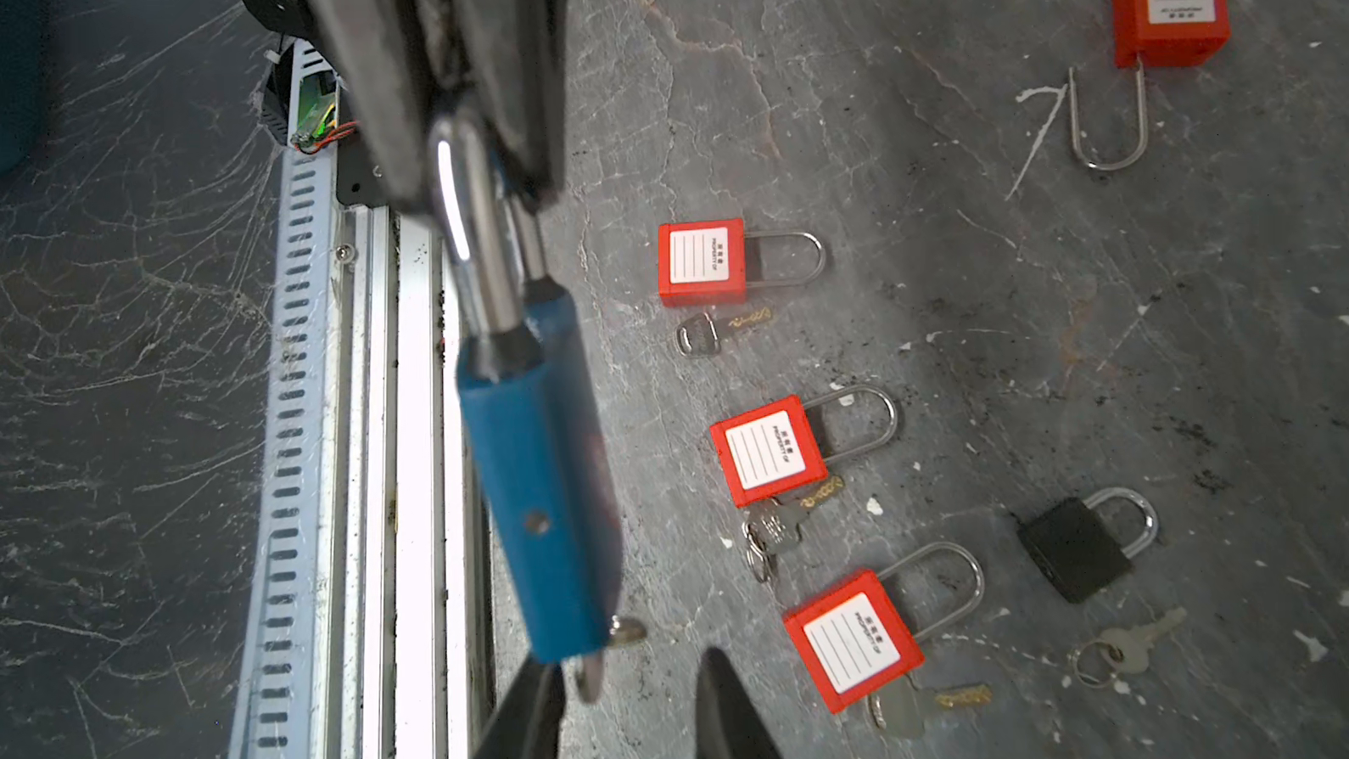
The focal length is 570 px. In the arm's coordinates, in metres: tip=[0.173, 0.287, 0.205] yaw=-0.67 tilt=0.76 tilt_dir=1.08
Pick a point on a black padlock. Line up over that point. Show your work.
Black padlock: at (1077, 554)
Going straight down, the gripper lands at: (689, 570)
Error right in the picture ≈ 0.166 m
Error up in the picture ≈ 0.008 m
Picture right, in the arm's axes = (cos(yaw), sin(yaw)) = (cos(-0.67), sin(-0.67)) = (0.784, -0.621)
Picture up, in the arm's axes = (-sin(yaw), cos(yaw)) = (0.621, 0.784)
Move = error right * picture right + error up * picture up = 0.166 * (0.784, -0.621) + 0.008 * (0.621, 0.784) = (0.135, -0.097) m
Goal = tip + move = (0.173, 0.287) + (0.135, -0.097) = (0.308, 0.190) m
Distance to move = sqrt(0.135^2 + (-0.097)^2) = 0.166 m
Lined up to begin with (within 0.02 m)? 0.166 >= 0.02, so no
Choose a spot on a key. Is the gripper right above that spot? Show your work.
Key: at (902, 707)
Going straight down, the gripper lands at: (689, 570)
Error right in the picture ≈ 0.091 m
Error up in the picture ≈ -0.052 m
Picture right, in the arm's axes = (cos(yaw), sin(yaw)) = (cos(-0.67), sin(-0.67)) = (0.784, -0.621)
Picture up, in the arm's axes = (-sin(yaw), cos(yaw)) = (0.621, 0.784)
Move = error right * picture right + error up * picture up = 0.091 * (0.784, -0.621) + (-0.052) * (0.621, 0.784) = (0.039, -0.097) m
Goal = tip + move = (0.173, 0.287) + (0.039, -0.097) = (0.212, 0.190) m
Distance to move = sqrt(0.039^2 + (-0.097)^2) = 0.105 m
Lined up (within 0.02 m)? 0.105 >= 0.02, so no
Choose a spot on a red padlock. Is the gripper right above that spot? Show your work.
Red padlock: at (857, 643)
Going straight down, the gripper lands at: (689, 570)
Error right in the picture ≈ 0.071 m
Error up in the picture ≈ -0.025 m
Picture right, in the arm's axes = (cos(yaw), sin(yaw)) = (cos(-0.67), sin(-0.67)) = (0.784, -0.621)
Picture up, in the arm's axes = (-sin(yaw), cos(yaw)) = (0.621, 0.784)
Move = error right * picture right + error up * picture up = 0.071 * (0.784, -0.621) + (-0.025) * (0.621, 0.784) = (0.040, -0.064) m
Goal = tip + move = (0.173, 0.287) + (0.040, -0.064) = (0.213, 0.223) m
Distance to move = sqrt(0.040^2 + (-0.064)^2) = 0.075 m
Lined up (within 0.02 m)? 0.075 >= 0.02, so no
